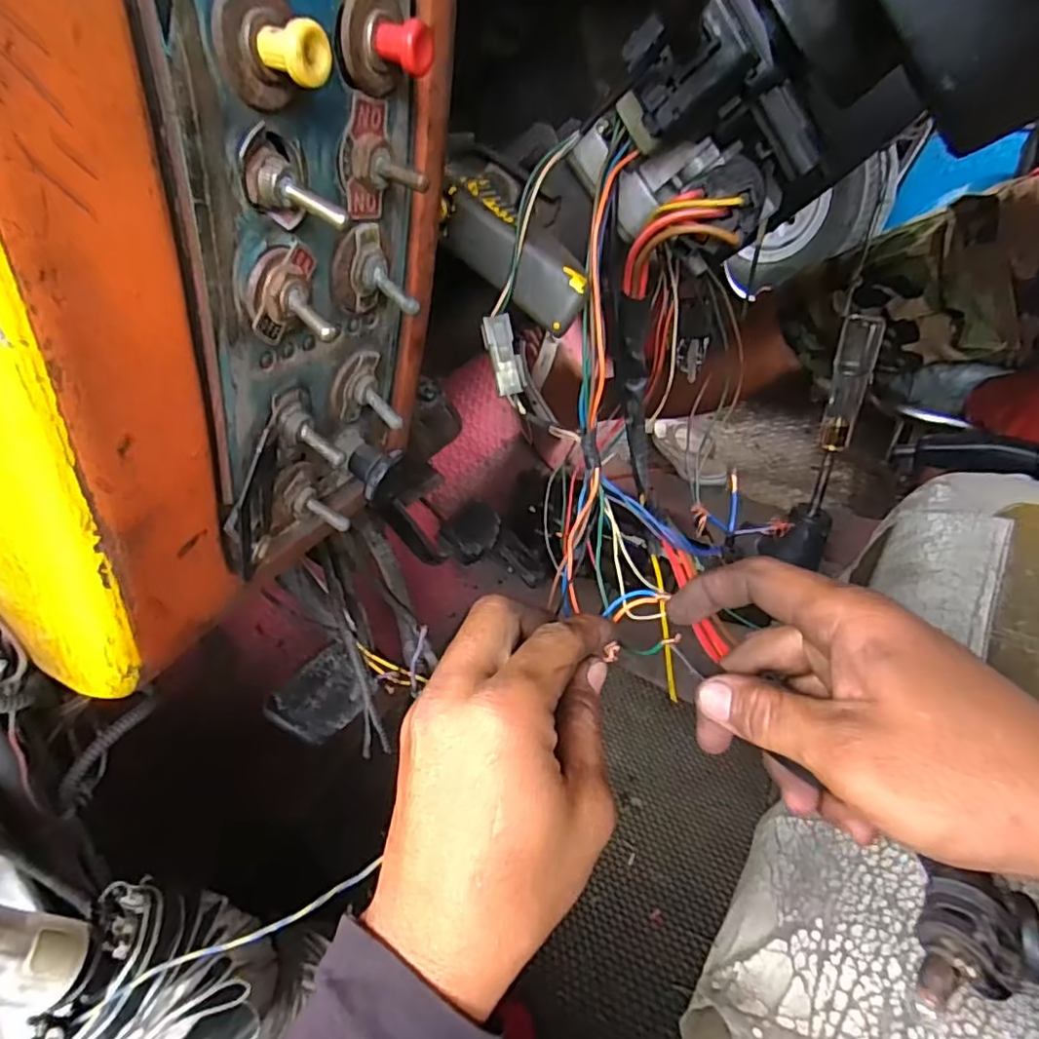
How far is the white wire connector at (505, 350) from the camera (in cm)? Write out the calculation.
Edge pixels: (491, 315), (515, 398)
Actual size ≈ 3.9 cm
Apparent size = √((515 - 491)² + (398 - 315)²) = 86 px
Focal length ≈ 610 px
Distance from the camera = focal length × actual size / apparent size = 610 × 3.9 / 86 = 27.7 cm
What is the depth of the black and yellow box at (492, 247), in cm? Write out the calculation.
Edge pixels: (446, 194), (579, 314)
Actual size ≈ 8.1 cm
Apparent size = √((579 - 446)² + (314 - 194)²) = 179 px
Distance from the camera = focal length × actual size / apparent size = 610 × 8.1 / 179 = 27.6 cm
